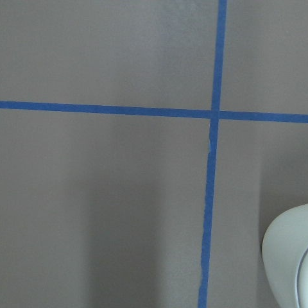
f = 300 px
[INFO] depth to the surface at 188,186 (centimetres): 36
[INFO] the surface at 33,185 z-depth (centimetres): 38
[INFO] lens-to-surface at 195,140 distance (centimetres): 36
